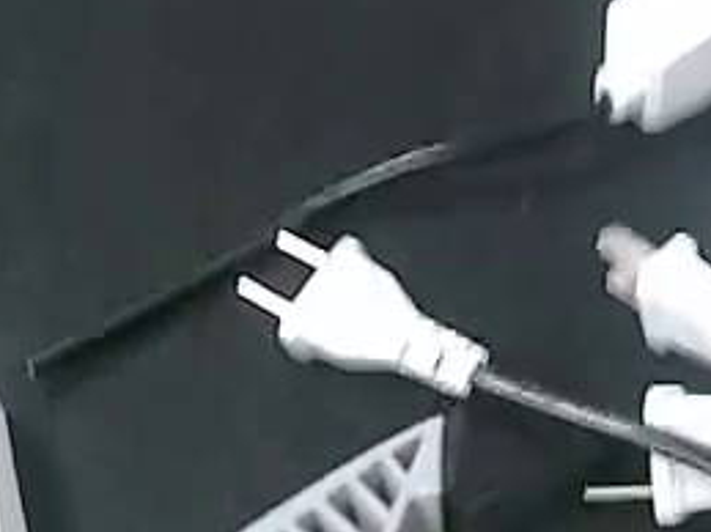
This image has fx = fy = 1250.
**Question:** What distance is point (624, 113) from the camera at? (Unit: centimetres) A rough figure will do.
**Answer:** 26 cm

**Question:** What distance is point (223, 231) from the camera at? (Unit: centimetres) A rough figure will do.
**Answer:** 27 cm

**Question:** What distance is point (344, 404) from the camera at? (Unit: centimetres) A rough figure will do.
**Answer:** 25 cm

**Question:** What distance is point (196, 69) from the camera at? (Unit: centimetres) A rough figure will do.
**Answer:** 29 cm

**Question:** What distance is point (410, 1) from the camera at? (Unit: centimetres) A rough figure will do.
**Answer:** 30 cm

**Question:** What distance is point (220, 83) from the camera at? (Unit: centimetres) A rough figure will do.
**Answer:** 29 cm

